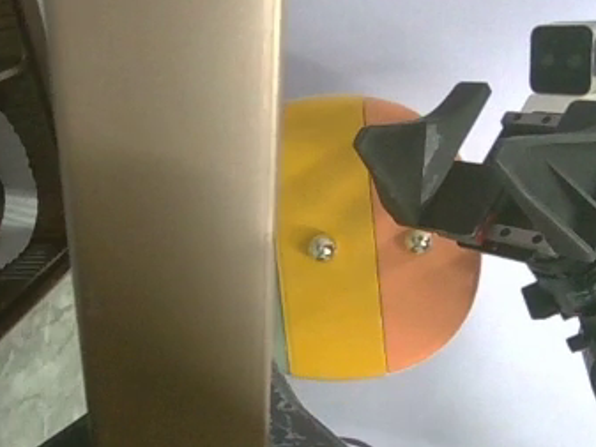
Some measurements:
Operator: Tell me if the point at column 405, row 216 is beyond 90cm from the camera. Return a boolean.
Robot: false
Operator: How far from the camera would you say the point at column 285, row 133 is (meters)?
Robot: 0.599m
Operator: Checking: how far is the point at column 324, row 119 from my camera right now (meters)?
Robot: 0.592m
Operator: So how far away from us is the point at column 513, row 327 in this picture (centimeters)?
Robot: 83.9cm
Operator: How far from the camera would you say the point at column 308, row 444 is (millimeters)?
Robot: 92mm
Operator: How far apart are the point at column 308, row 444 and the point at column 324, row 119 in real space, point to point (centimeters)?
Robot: 51.1cm
